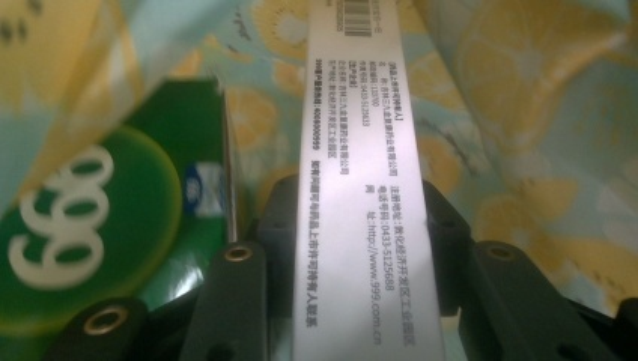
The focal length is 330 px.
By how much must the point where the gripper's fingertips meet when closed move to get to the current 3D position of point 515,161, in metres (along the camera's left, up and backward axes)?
(-0.105, 0.019, -0.077)

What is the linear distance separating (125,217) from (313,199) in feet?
0.169

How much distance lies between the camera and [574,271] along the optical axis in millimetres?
166

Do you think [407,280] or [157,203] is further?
[157,203]

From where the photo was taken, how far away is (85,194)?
0.084 meters

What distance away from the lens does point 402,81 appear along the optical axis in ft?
0.273

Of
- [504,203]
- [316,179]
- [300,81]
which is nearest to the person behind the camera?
[316,179]

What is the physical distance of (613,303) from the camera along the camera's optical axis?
0.518 feet

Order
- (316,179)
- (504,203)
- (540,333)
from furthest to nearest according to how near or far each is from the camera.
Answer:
(504,203) > (316,179) > (540,333)

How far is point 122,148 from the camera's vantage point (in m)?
0.091

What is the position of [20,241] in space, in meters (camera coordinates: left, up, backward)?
(0.071, -0.014, -0.077)

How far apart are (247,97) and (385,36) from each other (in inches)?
4.94

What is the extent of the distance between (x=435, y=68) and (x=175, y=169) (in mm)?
196

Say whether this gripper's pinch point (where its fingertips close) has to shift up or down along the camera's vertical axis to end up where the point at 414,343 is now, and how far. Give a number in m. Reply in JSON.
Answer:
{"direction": "down", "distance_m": 0.019}

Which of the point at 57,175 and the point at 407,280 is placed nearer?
the point at 407,280

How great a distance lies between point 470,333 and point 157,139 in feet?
0.308

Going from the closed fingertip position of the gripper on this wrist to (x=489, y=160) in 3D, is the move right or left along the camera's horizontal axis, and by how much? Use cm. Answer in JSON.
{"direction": "right", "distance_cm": 9.1}

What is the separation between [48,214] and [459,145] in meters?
0.193

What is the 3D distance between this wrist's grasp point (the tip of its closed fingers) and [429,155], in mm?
98

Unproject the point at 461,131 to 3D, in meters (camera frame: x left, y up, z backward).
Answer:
(-0.088, 0.030, -0.201)

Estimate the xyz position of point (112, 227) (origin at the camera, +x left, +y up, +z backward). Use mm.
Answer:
(52, -12, -81)

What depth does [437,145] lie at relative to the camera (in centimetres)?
19.6

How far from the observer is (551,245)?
6.71 inches

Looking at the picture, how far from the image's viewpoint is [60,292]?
0.241 feet

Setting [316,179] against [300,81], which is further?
[300,81]

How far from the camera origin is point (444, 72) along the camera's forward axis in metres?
0.225
